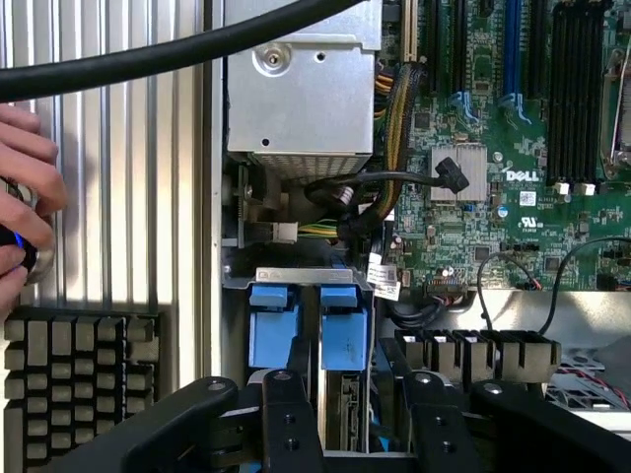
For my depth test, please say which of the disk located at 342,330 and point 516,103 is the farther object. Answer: Point 516,103.
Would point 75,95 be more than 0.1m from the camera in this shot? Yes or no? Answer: Yes.
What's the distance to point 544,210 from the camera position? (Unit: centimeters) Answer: Roughly 31.7cm.
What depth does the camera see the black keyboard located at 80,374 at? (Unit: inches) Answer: Roughly 12.3in.
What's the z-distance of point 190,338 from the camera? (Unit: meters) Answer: Roughly 0.339m.
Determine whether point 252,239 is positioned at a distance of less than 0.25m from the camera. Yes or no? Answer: Yes.
